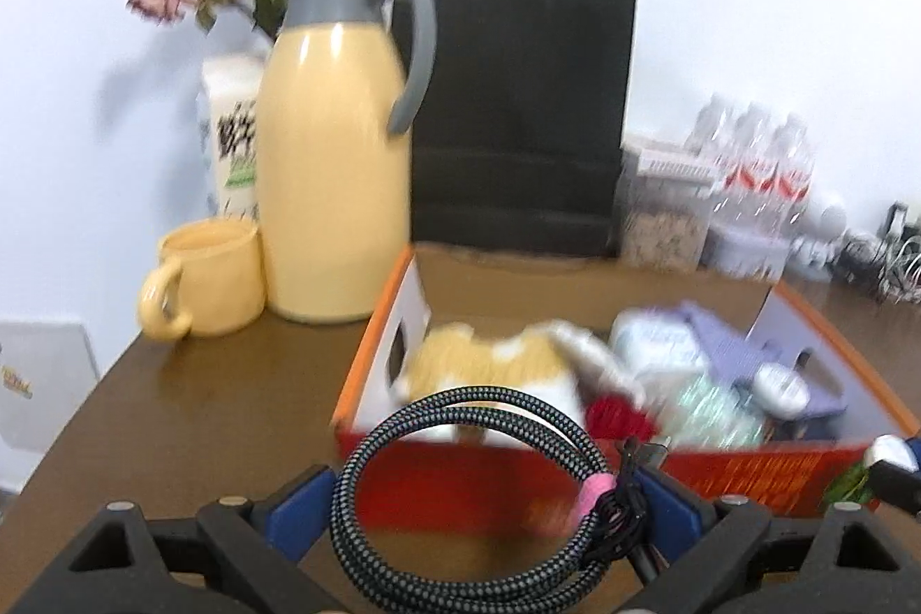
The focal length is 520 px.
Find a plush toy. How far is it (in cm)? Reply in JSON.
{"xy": [452, 358], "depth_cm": 31.0}
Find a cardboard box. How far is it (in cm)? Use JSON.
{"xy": [487, 490], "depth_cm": 23.2}
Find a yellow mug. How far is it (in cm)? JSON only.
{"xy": [207, 286], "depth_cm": 39.0}
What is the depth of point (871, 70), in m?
0.561
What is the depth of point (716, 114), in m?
0.590
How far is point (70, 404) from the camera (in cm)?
77.2
